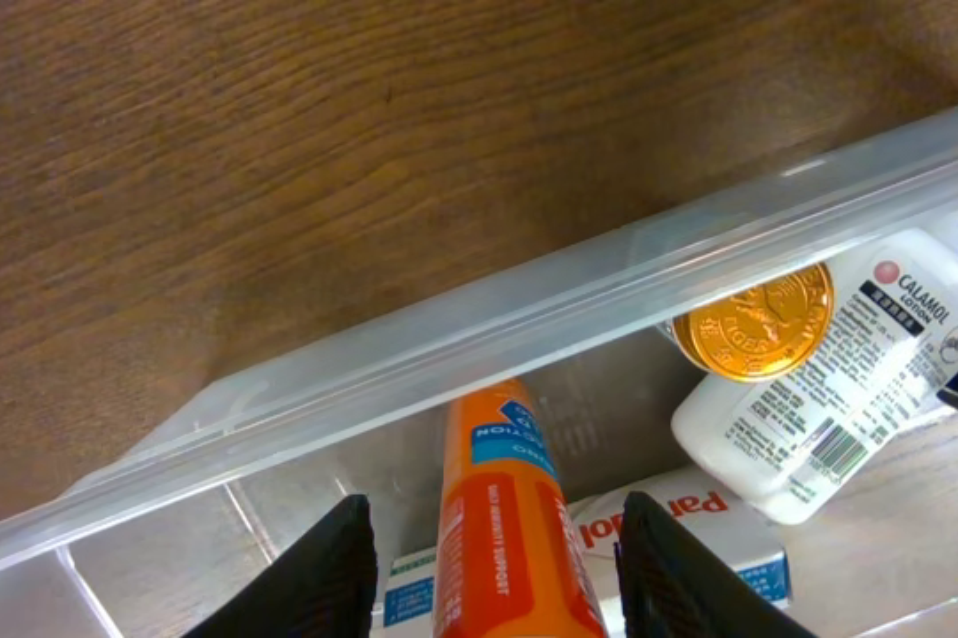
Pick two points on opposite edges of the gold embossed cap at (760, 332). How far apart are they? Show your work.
True span: about 3.8 cm
Edge pixels: (690, 359), (834, 305)
Span in pixels = sqrt((834 - 690)^2 + (359 - 305)^2) = 154 px
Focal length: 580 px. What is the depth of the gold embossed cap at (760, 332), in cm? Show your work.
Depth = focal length * true span / span in pixels = 580 * 3.8 / 154 = 14.3 cm
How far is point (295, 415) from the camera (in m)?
0.097
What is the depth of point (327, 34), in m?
0.169
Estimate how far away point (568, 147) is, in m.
0.183
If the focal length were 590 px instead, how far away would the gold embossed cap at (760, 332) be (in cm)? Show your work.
Depth = focal length * true span / span in pixels = 590 * 3.8 / 154 = 14.6 cm
